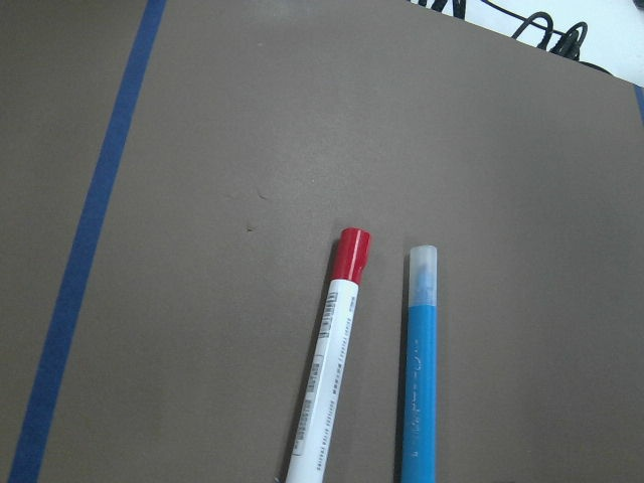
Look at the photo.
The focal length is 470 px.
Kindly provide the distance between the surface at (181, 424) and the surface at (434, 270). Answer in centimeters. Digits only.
15.0

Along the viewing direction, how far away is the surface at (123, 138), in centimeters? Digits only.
24.1

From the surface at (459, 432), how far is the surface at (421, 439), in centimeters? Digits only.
3.3

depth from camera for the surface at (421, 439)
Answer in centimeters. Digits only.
22.0

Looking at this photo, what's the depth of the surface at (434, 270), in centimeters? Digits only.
26.0

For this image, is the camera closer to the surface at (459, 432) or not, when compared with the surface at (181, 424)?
no

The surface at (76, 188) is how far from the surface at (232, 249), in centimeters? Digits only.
7.9

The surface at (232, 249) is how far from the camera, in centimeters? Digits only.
23.8

